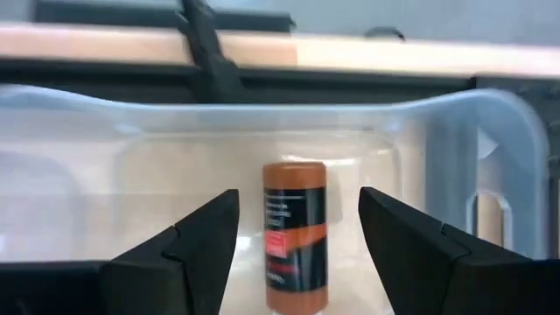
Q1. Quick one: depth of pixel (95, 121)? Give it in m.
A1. 0.163m

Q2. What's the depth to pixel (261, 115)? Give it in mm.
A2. 164mm

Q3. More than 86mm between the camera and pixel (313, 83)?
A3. yes

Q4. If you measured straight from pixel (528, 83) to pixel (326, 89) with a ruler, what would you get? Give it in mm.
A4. 122mm

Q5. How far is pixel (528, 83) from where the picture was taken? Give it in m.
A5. 0.167m

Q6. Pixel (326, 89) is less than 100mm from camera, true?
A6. no

